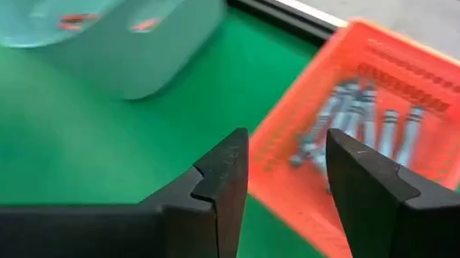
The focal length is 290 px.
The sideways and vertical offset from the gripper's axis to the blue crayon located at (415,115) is 110mm to the right and 40mm down.
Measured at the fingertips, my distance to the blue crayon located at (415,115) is 164mm.
